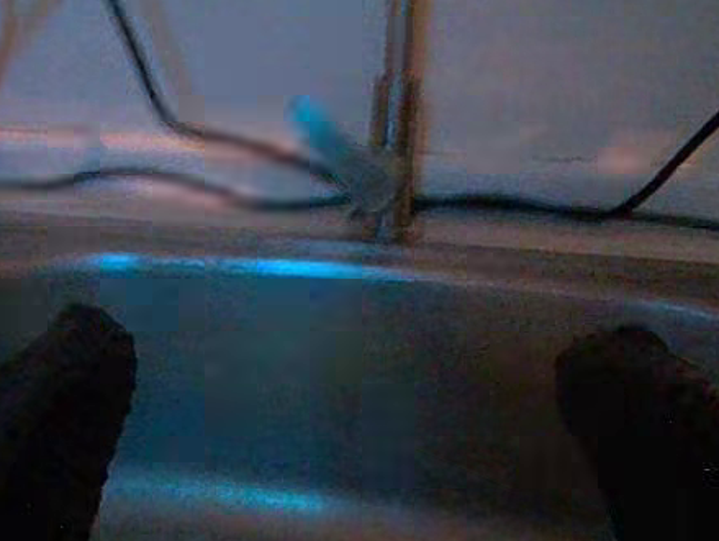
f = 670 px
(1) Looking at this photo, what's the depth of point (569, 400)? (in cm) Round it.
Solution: 10 cm
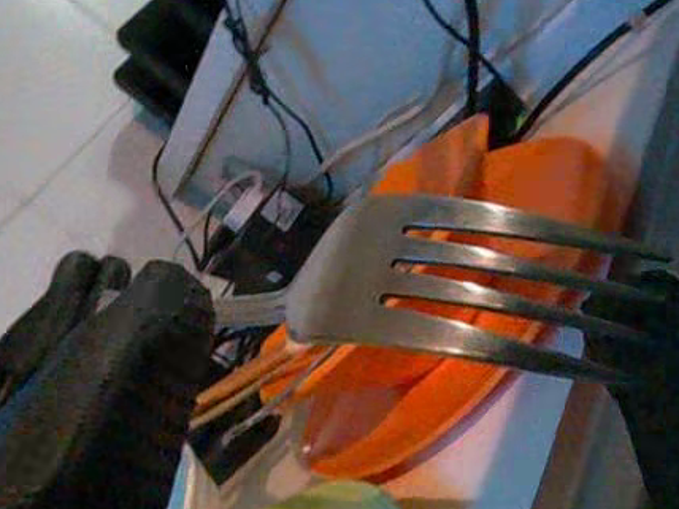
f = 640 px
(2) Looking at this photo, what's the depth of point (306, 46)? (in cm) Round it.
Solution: 54 cm
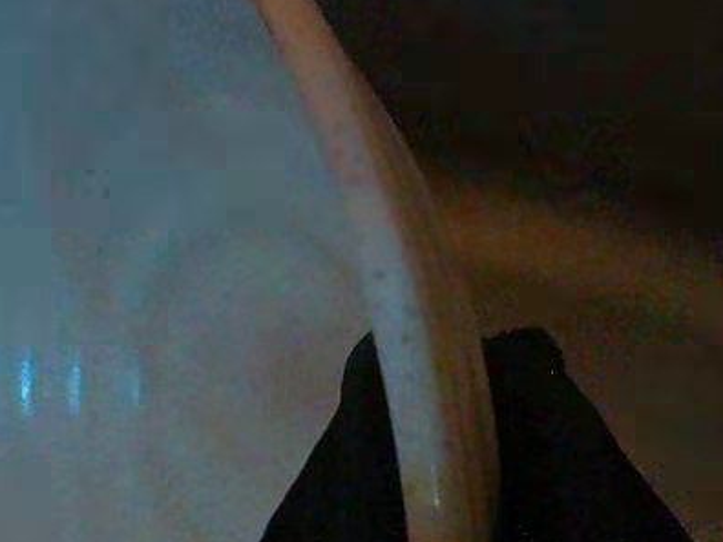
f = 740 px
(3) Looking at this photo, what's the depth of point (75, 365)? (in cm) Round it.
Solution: 15 cm
